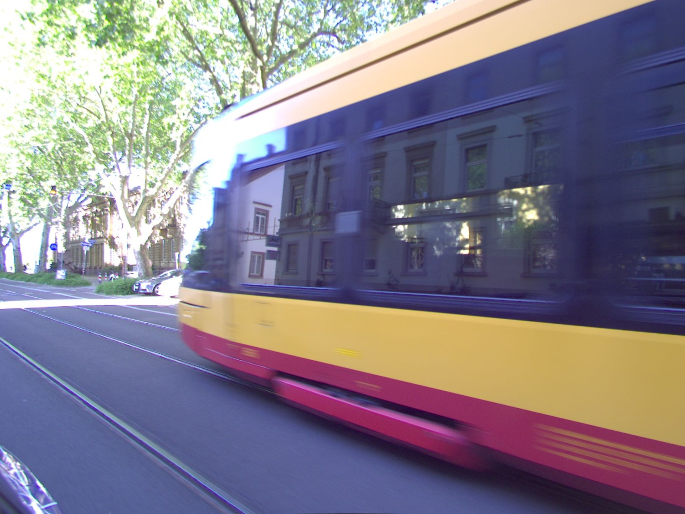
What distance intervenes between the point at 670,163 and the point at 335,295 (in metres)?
3.36

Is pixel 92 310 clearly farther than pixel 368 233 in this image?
Yes

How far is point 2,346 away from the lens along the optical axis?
27.3 ft

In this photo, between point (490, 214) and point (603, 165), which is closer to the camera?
point (490, 214)

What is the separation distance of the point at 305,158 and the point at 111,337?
7.48 m

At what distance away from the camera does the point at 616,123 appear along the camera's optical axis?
3.75m

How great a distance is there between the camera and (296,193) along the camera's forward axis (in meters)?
3.98

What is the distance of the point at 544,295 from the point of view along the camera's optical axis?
7.60ft

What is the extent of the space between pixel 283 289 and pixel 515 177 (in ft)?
7.10

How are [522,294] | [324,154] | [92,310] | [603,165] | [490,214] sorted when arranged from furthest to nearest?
[92,310]
[603,165]
[324,154]
[490,214]
[522,294]

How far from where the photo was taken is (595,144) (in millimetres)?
4082

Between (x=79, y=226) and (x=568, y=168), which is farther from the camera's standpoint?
(x=79, y=226)

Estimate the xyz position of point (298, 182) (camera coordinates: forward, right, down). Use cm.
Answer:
(389, -40, -66)

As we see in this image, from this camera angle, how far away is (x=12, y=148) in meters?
30.3

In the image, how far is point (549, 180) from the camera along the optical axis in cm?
245

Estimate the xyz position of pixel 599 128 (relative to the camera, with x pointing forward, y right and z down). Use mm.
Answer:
(3861, 2357, -1147)

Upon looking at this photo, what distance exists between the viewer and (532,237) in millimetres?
2531

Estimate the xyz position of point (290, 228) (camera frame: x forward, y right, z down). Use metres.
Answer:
(3.93, -0.48, -0.26)

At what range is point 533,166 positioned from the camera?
2.35 meters

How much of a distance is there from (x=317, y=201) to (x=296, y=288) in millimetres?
913

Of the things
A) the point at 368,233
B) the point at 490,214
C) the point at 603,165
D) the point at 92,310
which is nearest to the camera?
the point at 490,214

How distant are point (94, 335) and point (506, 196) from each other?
987 cm

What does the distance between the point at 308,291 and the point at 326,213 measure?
1003mm
